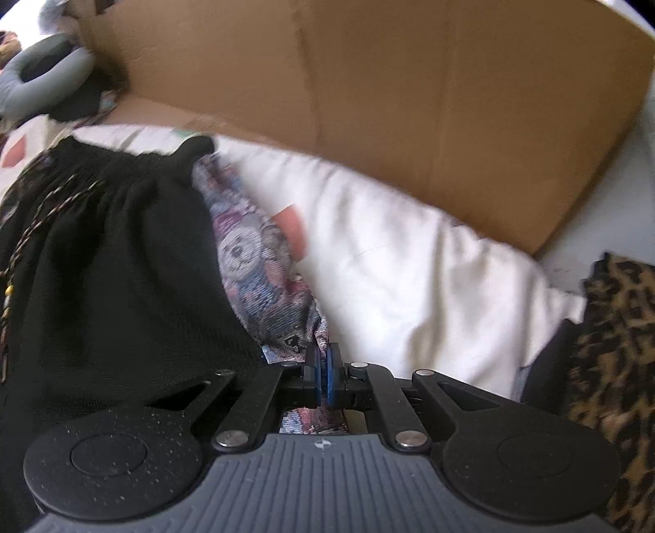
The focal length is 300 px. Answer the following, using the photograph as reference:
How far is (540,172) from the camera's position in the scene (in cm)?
14.6

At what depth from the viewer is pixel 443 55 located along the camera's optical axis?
0.424ft

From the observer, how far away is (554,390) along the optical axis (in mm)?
119

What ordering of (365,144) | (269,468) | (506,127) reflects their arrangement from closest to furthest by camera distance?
(269,468) < (506,127) < (365,144)

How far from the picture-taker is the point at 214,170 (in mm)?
228

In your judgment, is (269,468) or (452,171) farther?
(452,171)

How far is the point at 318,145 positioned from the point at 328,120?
0.037 meters

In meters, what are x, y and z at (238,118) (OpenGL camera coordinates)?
(-0.100, 0.193, -0.320)

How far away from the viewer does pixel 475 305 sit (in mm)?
173

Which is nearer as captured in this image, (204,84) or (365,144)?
(365,144)

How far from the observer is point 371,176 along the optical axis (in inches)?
10.51

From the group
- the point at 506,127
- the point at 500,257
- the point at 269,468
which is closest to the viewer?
the point at 269,468

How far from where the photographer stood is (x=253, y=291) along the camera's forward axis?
172 mm

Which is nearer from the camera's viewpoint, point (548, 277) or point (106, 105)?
point (548, 277)

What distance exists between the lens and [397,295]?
0.177 metres

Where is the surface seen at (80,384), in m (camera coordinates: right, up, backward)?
(-0.164, -0.071, -0.150)

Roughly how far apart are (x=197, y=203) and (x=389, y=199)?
145 mm

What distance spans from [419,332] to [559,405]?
9.2cm

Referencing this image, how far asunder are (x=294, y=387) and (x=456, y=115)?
0.591ft

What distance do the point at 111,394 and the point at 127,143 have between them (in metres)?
0.319

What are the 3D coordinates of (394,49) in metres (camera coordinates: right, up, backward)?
(0.045, 0.143, -0.146)

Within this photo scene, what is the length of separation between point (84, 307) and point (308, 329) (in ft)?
0.573

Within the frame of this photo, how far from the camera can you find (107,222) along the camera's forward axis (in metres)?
0.214
